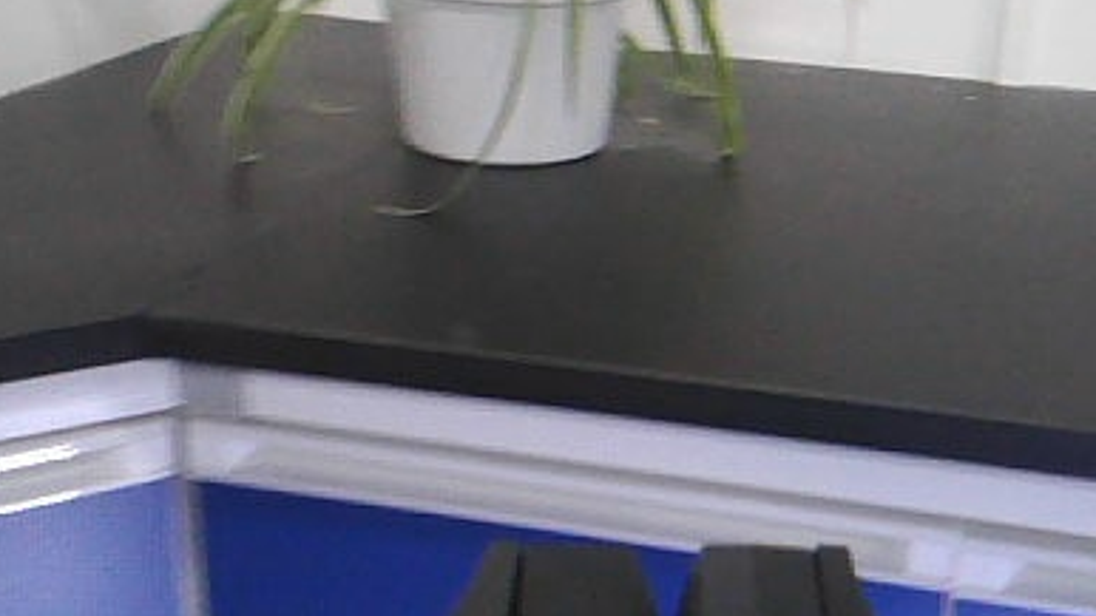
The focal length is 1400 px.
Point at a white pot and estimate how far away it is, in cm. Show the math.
Position in the image: (461, 21)
Endpoints: (395, 59), (613, 67)
Span in the image = sqrt((613 - 395)^2 + (67 - 59)^2) = 218 px
Real span ≈ 14.1 cm
Distance = focal length * real span / span in the image = 1400 * 14.1 / 218 = 90.6 cm
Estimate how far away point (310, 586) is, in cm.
73.1
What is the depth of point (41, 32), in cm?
102.6
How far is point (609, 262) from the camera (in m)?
0.764
